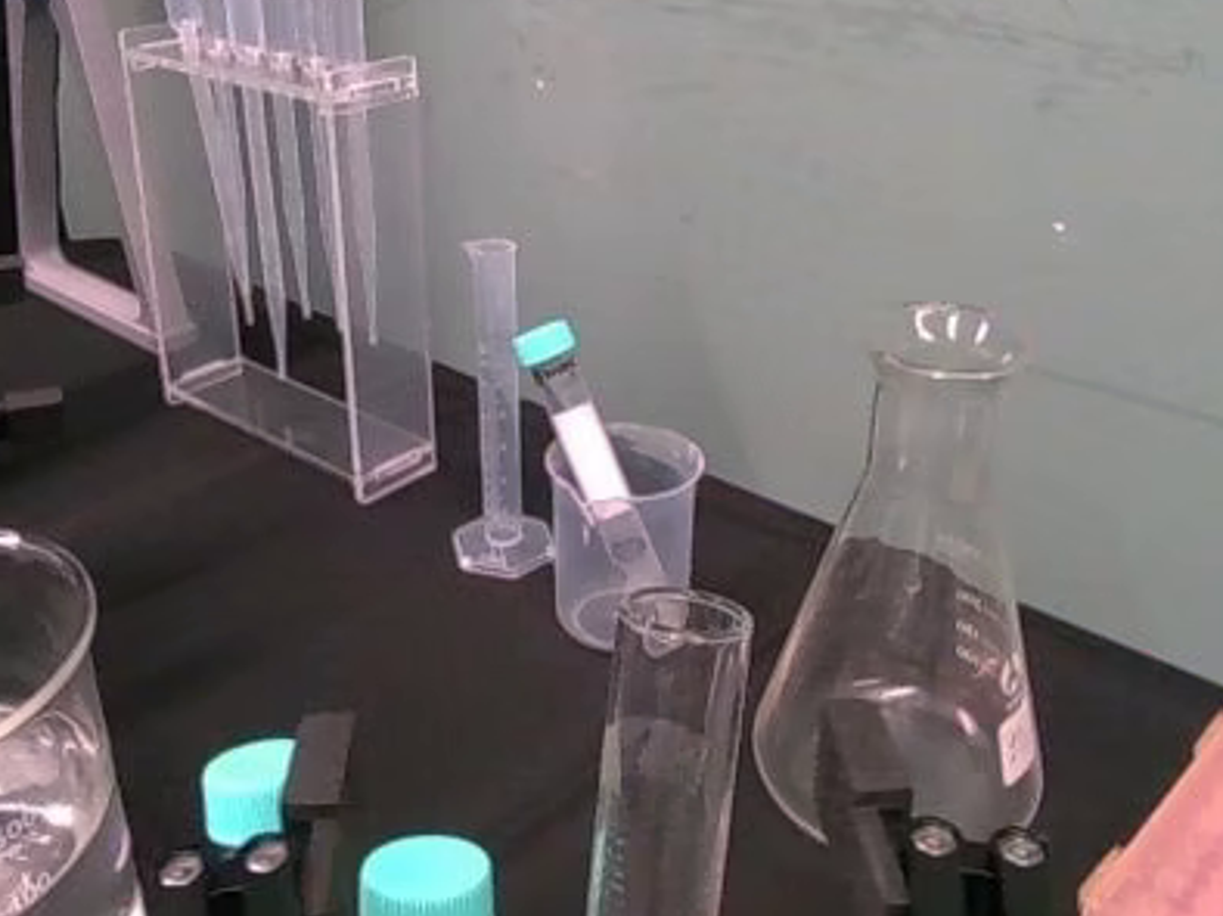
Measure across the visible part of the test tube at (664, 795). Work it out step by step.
Real size ~ 1.7 cm
Edges: (600, 789), (730, 803)
Apparent size = sqrt((730 - 600)**2 + (803 - 789)**2) = 131 px
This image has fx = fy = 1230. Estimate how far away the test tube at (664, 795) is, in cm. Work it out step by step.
Depth = focal length * real size / apparent size = 1230 * 1.7 / 131 = 16.0 cm
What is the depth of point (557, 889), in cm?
34.8
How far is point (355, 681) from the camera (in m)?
0.431
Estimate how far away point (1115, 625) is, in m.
0.720
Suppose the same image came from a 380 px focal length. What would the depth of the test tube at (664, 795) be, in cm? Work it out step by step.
Depth = focal length * real size / apparent size = 380 * 1.7 / 131 = 4.9 cm
